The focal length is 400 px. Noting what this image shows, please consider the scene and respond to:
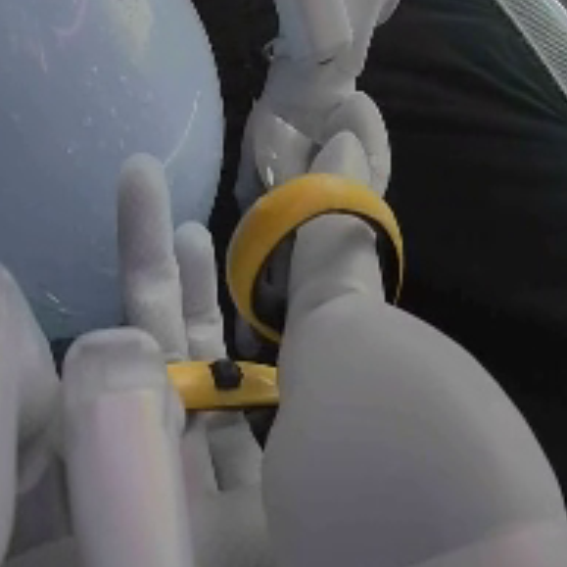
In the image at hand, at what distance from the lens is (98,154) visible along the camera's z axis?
0.436 feet

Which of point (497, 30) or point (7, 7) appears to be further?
point (497, 30)

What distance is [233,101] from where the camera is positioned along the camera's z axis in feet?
3.317

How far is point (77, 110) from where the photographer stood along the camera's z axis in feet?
0.408

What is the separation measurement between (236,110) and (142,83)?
915mm

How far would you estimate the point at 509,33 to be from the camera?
152.0cm

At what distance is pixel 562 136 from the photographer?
125.9cm

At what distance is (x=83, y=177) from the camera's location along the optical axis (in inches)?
5.20

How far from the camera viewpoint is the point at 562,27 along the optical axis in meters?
1.308

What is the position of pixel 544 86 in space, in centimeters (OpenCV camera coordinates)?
(109.6, -67.9, 138.0)

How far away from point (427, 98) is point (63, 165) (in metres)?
1.285

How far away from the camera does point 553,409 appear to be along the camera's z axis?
785 millimetres

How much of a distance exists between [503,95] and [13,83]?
5.199 feet

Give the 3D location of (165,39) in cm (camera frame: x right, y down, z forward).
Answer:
(-4.8, -8.0, 14.7)

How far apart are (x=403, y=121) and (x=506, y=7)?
3.660 ft

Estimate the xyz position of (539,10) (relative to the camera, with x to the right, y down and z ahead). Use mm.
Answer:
(1138, -1001, 1404)

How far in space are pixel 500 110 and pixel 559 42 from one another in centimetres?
52.7

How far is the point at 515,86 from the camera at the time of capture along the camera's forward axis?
1.334 meters

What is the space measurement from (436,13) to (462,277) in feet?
3.628
